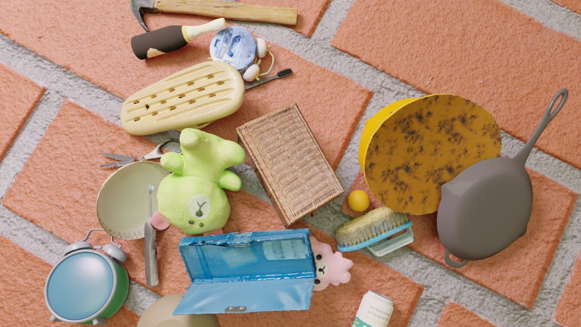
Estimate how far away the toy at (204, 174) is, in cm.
72.9
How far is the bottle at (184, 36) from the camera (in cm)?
78.8
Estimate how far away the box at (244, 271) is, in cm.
67.5
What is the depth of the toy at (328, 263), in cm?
73.5
